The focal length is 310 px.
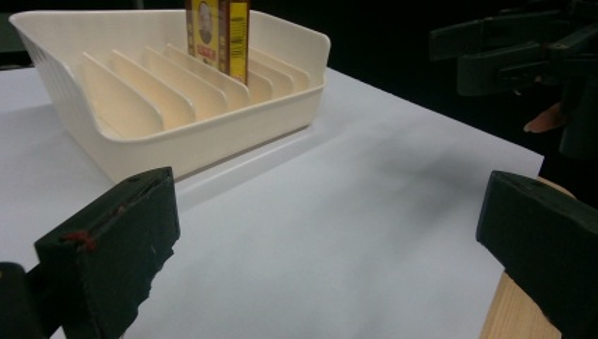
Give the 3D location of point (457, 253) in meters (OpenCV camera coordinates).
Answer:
(0.117, 0.062, 0.226)

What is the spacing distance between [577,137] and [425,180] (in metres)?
0.117

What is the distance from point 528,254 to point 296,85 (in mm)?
267

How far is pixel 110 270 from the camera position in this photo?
2.48 inches

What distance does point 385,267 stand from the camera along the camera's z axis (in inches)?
8.06

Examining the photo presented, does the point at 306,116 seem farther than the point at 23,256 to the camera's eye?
Yes

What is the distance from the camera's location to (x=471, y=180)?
12.26 inches

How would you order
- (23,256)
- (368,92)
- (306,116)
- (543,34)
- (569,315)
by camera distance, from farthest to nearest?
(368,92), (306,116), (543,34), (23,256), (569,315)

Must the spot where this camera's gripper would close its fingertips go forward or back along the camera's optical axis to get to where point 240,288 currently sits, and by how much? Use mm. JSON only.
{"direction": "forward", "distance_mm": 63}

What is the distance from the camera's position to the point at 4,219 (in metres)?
0.188

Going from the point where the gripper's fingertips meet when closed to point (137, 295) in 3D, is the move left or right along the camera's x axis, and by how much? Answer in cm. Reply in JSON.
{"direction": "left", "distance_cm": 4.8}

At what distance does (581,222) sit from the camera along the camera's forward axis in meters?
0.059

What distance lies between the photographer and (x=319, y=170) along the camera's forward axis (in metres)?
0.283

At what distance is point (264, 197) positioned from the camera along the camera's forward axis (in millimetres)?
242

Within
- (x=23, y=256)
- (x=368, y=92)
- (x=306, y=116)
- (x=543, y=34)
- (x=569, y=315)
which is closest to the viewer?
(x=569, y=315)

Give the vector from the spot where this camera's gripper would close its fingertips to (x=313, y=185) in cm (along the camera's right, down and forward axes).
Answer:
(0.3, 0.6, 15.0)

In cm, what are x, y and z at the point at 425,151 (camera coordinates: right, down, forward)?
(14.1, -2.0, 34.3)

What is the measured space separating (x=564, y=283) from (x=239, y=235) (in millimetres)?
176

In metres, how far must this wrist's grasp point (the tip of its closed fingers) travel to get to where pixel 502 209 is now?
0.056

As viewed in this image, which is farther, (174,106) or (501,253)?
(174,106)

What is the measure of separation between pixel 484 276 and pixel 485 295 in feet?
0.057

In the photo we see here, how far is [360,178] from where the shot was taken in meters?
0.282

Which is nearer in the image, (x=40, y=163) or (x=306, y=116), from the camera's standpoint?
(x=40, y=163)

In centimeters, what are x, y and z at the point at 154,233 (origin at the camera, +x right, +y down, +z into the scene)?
(-3.7, 1.6, 7.8)

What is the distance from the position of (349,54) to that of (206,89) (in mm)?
472

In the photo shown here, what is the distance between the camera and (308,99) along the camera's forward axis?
1.001ft

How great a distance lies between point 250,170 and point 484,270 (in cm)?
19.5
